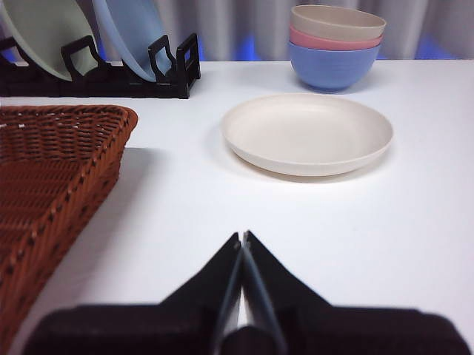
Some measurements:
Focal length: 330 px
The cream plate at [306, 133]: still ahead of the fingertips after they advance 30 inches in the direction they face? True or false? false
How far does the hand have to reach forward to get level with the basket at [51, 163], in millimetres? 233 millimetres
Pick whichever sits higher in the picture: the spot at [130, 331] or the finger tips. the finger tips
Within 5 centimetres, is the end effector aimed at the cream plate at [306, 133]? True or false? false
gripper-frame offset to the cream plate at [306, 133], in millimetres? right by 82 millimetres / down by 30 millimetres / forward by 301 millimetres
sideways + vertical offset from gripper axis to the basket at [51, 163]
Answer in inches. left by 8.2 inches / down by 1.8 inches
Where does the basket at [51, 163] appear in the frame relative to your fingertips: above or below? above
